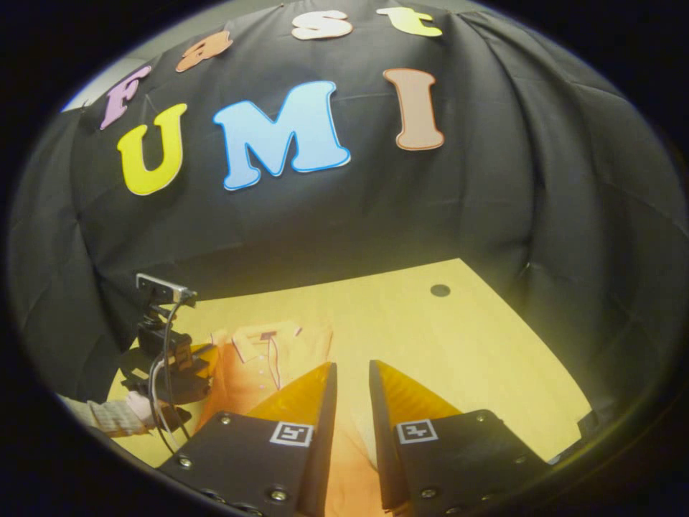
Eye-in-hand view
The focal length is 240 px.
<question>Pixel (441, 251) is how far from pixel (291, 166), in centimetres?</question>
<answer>57.1 centimetres</answer>
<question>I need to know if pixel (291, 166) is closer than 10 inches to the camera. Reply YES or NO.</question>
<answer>NO</answer>
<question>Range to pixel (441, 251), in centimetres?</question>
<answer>73.4 centimetres</answer>
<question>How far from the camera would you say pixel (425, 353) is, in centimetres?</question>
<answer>41.0 centimetres</answer>
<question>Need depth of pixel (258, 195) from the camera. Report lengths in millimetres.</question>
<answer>637 millimetres</answer>
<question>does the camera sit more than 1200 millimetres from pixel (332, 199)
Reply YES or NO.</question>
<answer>NO</answer>
